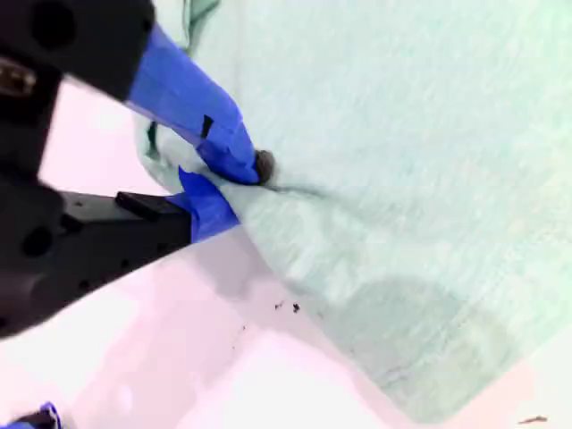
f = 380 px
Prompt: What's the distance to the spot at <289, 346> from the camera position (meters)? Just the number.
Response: 0.15

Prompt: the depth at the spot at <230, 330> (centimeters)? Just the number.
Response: 16

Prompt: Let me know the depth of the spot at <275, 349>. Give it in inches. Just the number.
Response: 6

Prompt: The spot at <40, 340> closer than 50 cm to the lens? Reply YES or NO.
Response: YES

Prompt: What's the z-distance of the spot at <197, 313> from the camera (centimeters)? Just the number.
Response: 17

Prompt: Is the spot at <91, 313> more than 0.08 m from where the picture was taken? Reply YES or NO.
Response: YES

